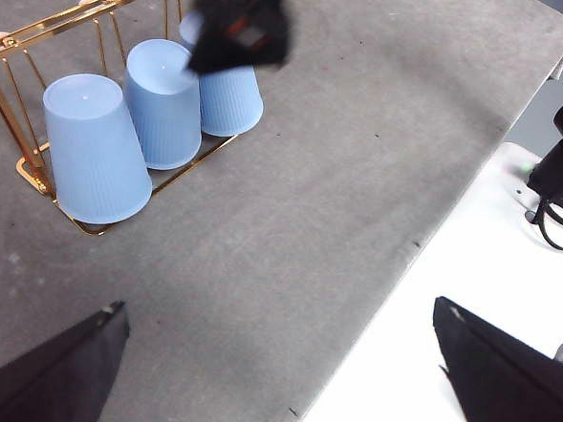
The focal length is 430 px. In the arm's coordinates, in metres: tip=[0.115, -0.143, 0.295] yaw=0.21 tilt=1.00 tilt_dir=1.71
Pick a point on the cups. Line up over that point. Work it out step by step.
Cups: at (164, 98)
Spot straight below the gripper: below the picture
Gap right in the picture ~ -0.085 m
Gap up in the picture ~ 0.240 m
Picture right, in the arm's axes = (cos(yaw), sin(yaw)) = (cos(0.21), sin(0.21)) = (0.978, 0.208)
Picture up, in the arm's axes = (-sin(yaw), cos(yaw)) = (-0.208, 0.978)
Move = gap right * picture right + gap up * picture up = -0.085 * (0.978, 0.208) + 0.240 * (-0.208, 0.978) = (-0.133, 0.217) m
New position = tip + move = (0.115, -0.143) + (-0.133, 0.217) = (-0.018, 0.074) m
Length of the move = sqrt((-0.133)**2 + 0.217**2) = 0.255 m
Lined up before moving (within 0.02 m)? 0.255 >= 0.02, so no
